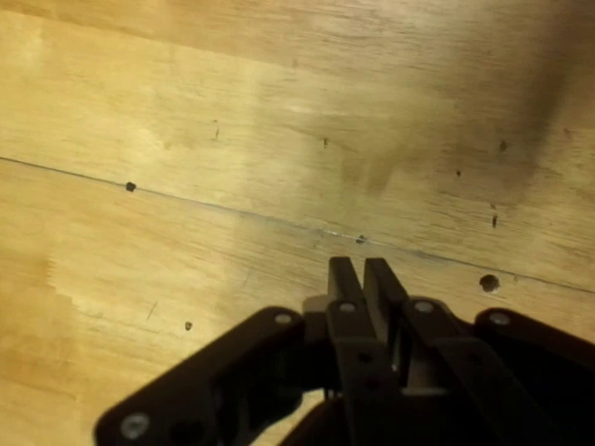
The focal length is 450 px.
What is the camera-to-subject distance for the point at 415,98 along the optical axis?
0.217 m

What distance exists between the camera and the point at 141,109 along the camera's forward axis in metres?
0.234

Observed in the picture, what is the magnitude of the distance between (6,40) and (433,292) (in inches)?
10.25

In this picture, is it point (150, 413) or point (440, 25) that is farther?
point (440, 25)

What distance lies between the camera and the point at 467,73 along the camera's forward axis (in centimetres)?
21.2

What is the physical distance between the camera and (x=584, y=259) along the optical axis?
0.233 meters

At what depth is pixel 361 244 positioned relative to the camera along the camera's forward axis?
243 millimetres

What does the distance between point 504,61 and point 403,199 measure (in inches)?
3.00

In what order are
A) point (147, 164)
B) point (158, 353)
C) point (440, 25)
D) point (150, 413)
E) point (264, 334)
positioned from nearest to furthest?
point (150, 413) → point (264, 334) → point (440, 25) → point (147, 164) → point (158, 353)

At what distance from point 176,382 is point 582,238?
0.215 meters

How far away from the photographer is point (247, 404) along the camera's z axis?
0.109m

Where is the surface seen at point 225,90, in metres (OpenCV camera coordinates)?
(-0.036, -0.066, 0.226)

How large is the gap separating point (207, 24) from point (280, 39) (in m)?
0.036

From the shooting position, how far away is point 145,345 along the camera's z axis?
0.913ft

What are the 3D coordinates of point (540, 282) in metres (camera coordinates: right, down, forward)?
(0.124, 0.031, 0.239)

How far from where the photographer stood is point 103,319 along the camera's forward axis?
277 mm

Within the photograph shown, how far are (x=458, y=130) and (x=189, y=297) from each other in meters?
0.171

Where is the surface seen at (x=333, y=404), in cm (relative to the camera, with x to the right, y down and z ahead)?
(0.7, 3.6, 9.0)

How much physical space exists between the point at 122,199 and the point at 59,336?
0.352ft

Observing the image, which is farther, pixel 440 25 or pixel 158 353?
pixel 158 353

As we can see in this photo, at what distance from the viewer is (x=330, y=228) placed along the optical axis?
0.796 feet

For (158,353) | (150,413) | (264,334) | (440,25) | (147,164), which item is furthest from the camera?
(158,353)

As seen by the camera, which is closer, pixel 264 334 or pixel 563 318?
pixel 264 334
